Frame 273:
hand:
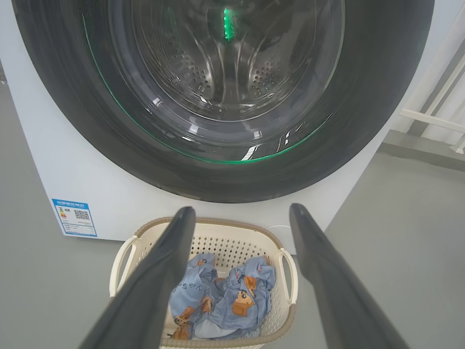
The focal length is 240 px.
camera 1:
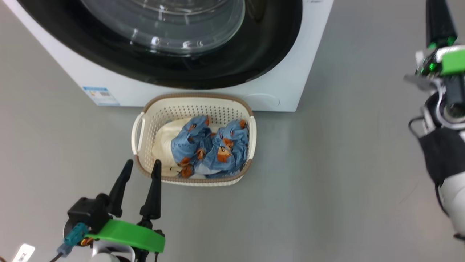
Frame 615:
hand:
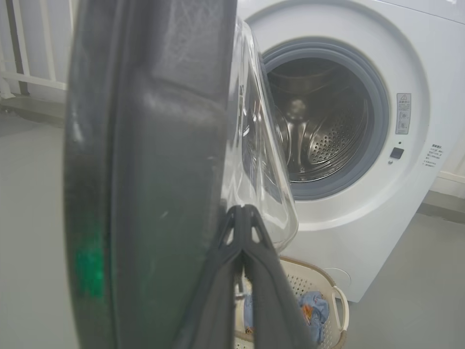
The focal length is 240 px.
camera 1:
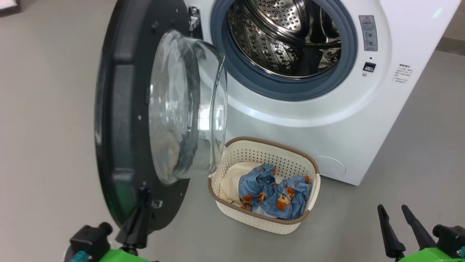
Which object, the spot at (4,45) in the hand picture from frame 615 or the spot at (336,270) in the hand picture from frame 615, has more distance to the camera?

spot at (4,45) in the hand picture from frame 615

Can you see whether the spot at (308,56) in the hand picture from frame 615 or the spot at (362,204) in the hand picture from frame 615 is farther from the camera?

spot at (362,204) in the hand picture from frame 615

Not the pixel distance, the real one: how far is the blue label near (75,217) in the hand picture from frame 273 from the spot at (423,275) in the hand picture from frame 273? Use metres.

0.890

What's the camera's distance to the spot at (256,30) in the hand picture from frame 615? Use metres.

0.413

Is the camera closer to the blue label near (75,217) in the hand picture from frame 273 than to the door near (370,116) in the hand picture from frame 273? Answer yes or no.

No.

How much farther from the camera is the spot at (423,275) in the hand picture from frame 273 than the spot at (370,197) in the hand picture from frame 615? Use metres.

0.120

